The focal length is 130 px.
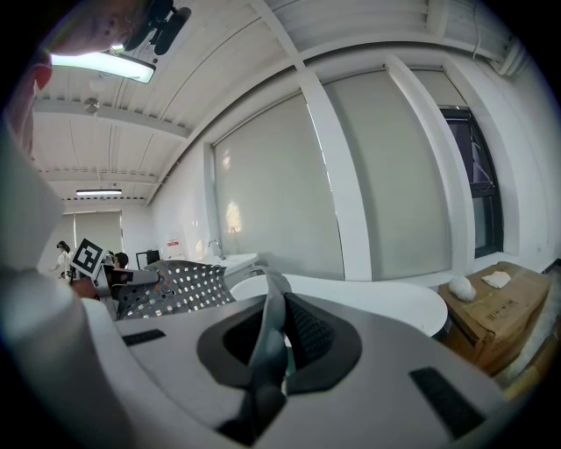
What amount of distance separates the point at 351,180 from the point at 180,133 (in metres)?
2.44

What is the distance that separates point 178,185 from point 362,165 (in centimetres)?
290.3

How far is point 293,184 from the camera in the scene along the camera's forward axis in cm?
126.7

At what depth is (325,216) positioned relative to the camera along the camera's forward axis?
3.798 ft

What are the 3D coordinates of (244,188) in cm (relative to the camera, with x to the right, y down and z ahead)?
(-45.3, -48.1, 153.3)

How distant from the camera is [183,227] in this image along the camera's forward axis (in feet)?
6.68

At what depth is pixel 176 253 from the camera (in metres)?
2.00

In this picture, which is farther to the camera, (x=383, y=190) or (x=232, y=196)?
(x=232, y=196)

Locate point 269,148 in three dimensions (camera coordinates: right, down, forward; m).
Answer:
(-0.146, -0.884, 1.349)

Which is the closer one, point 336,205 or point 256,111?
point 336,205

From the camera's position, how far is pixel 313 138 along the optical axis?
113.5 centimetres

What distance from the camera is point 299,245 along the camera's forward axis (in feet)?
4.22

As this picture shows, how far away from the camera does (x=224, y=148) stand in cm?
166.7

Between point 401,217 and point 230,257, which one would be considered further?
point 230,257

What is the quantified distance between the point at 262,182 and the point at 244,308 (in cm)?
146.3

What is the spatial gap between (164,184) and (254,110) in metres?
2.81

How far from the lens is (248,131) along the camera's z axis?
146.0 cm

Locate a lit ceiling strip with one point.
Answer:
(102, 66)
